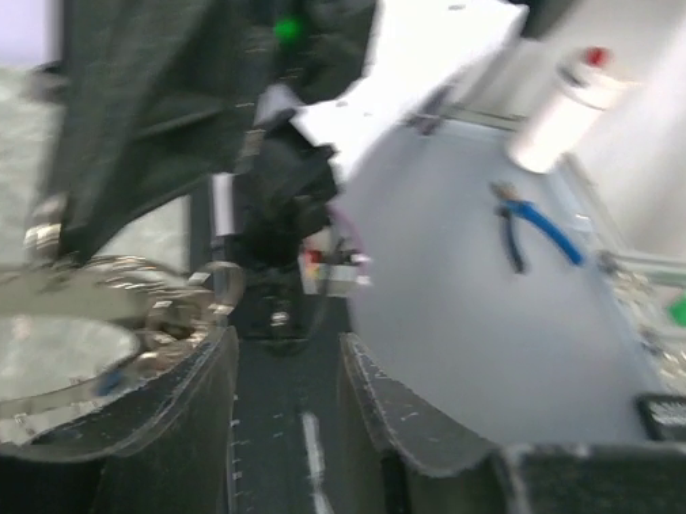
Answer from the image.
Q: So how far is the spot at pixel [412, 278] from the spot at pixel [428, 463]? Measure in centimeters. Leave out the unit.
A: 52.2
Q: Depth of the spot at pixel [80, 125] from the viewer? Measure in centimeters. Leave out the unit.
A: 11.9
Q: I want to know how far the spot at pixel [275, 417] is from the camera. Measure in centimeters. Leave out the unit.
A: 42.8
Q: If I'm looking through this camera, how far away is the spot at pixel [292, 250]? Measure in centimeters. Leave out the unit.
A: 49.8
